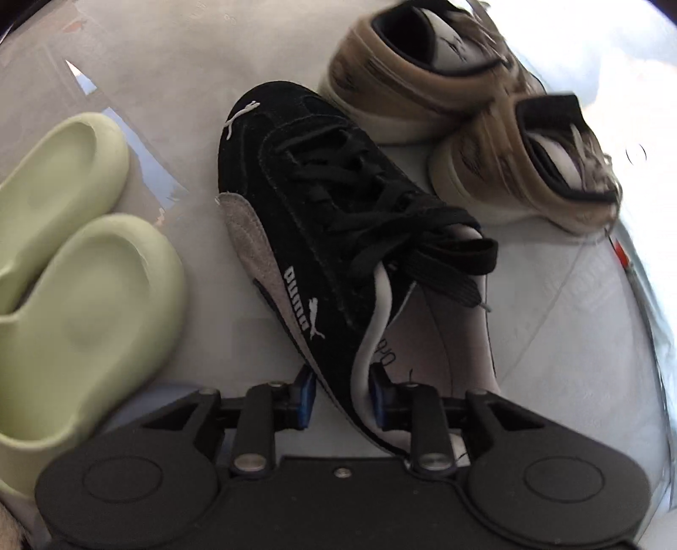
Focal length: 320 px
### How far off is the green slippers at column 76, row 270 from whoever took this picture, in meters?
Estimated at 0.129 m.

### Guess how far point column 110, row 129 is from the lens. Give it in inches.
I'd say 5.9 in.

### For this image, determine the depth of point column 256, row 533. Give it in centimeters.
I'd estimate 4.0 cm.

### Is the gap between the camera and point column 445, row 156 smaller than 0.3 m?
Yes

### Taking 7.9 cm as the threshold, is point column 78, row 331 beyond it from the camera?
Yes

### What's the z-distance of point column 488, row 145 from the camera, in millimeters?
150 mm from the camera.

